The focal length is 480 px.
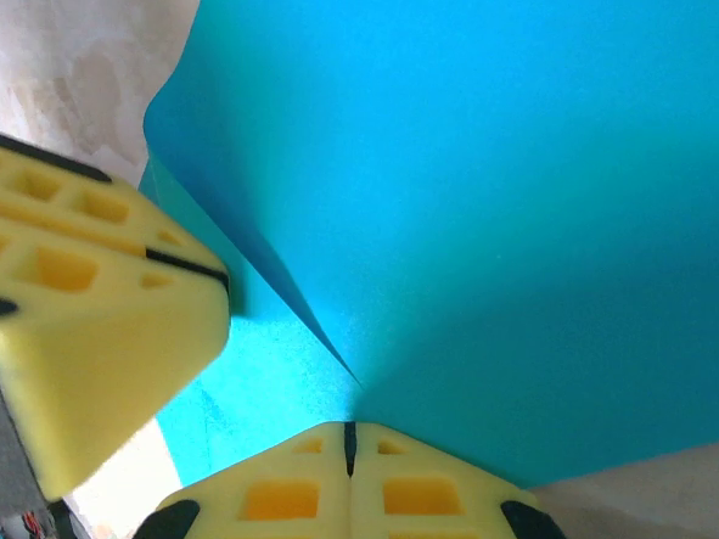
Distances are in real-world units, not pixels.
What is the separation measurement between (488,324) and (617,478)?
1.00 inches

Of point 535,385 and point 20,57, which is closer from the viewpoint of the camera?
point 535,385

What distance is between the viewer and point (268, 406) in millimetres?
111

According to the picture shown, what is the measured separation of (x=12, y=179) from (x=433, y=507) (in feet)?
0.299

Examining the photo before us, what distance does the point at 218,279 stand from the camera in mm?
93

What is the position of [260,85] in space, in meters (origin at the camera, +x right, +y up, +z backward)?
(-0.017, 0.032, -0.082)

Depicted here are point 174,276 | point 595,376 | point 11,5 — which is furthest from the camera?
point 11,5

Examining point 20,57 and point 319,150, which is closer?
point 319,150

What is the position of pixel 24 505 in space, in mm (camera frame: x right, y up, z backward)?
(-52, -37, -73)

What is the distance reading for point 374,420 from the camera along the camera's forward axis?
89 mm

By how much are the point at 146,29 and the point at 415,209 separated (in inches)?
2.90

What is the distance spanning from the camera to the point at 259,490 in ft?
0.230

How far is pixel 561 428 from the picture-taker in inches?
2.55

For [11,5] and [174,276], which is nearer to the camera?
[174,276]

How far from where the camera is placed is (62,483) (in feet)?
0.241

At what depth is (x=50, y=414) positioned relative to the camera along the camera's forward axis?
67mm

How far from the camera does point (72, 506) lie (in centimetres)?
31.7

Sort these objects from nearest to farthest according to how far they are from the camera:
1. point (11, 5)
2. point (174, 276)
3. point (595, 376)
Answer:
point (595, 376), point (174, 276), point (11, 5)

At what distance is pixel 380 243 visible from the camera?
0.076m

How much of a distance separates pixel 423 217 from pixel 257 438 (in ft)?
0.256

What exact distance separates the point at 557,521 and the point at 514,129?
0.056 meters

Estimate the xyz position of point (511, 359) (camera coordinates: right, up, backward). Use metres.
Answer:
(0.021, -0.013, -0.067)

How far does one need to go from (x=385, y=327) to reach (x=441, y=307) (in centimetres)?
1.2
